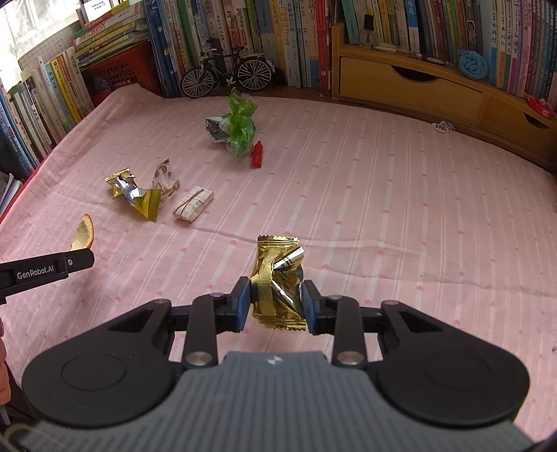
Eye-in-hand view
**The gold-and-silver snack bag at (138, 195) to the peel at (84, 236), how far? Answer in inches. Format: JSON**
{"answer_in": 3}

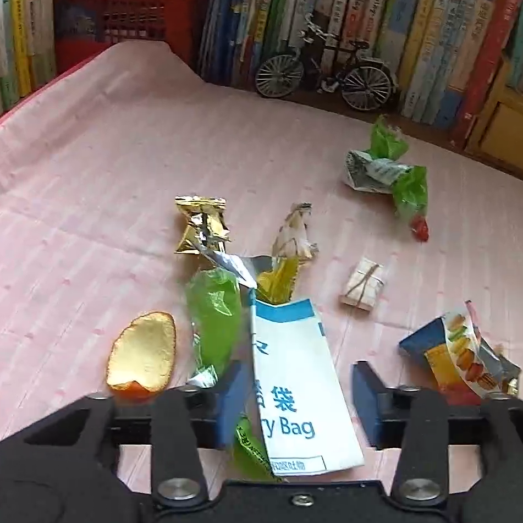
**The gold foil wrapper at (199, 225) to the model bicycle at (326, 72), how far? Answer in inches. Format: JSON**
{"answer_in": 12}

